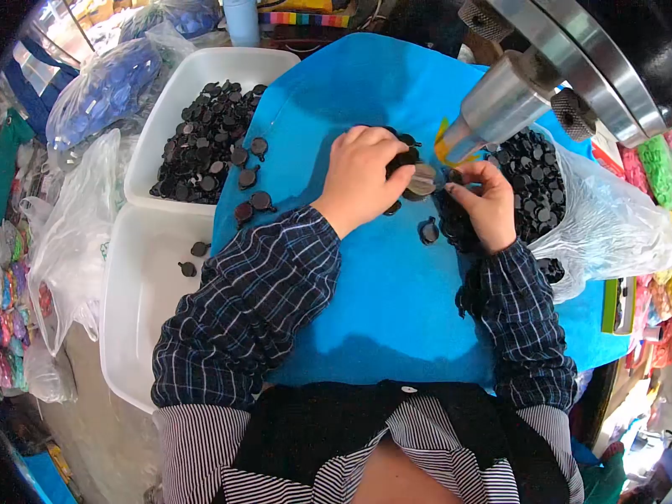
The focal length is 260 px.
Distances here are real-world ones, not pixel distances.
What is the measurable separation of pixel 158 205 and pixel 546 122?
0.740 metres

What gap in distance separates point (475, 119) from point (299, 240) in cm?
18.7

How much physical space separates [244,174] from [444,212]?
0.276 meters

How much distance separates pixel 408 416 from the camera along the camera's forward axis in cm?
20.1

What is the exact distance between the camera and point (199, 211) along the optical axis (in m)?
0.366

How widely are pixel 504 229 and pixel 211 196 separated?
0.411m

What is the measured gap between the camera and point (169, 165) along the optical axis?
1.194 feet

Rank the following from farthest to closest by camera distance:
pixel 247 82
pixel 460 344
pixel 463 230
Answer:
pixel 247 82, pixel 463 230, pixel 460 344

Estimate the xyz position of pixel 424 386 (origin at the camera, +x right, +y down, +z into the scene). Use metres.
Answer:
(0.106, 0.165, 0.271)

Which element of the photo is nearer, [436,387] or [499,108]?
[499,108]

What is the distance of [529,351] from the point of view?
0.238 metres

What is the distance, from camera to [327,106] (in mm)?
321

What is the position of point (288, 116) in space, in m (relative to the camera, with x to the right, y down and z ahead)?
(-0.070, -0.191, 0.324)

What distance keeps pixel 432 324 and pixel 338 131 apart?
28.5cm

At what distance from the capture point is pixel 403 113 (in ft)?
1.066

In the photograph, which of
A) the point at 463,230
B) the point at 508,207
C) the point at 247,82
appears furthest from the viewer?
the point at 247,82

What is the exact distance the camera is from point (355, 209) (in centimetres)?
25.9

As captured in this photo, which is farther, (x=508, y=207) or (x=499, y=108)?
(x=508, y=207)

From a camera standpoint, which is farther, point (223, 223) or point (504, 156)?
point (504, 156)

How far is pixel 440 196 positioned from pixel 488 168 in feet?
0.282

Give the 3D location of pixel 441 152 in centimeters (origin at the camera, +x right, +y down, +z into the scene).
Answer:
(10.2, -9.8, 22.3)

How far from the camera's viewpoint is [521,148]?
1.107 feet

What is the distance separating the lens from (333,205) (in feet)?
0.852
